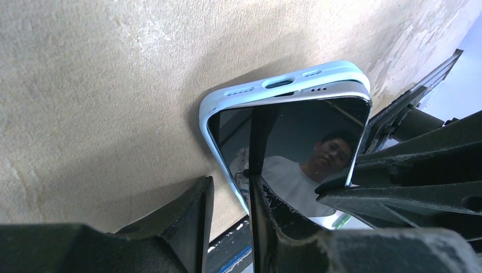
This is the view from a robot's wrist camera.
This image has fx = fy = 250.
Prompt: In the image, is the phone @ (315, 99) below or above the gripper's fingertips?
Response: The phone @ (315, 99) appears above the gripper's fingertips in the image.

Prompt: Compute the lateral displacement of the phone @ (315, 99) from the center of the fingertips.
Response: It's 0.038 m right.

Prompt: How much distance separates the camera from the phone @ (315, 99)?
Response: 0.104 m, roughly.

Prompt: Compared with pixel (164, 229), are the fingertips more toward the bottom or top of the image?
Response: The fingertips are nearer the top of the image than pixel (164, 229).

